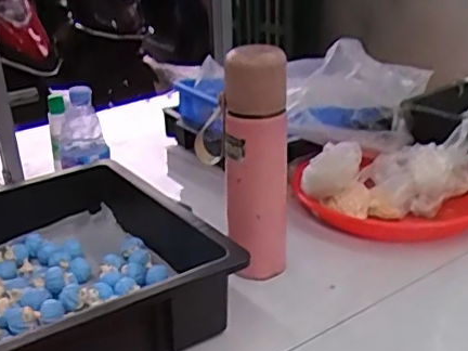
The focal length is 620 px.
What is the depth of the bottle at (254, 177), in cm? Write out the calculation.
Edge pixels: (254, 44), (258, 280)
Physical span ≈ 25.5 cm
Apparent span = √((258 - 254)² + (280 - 44)²) = 236 px
Depth = focal length × physical span / apparent span = 620 × 25.5 / 236 = 67.0 cm
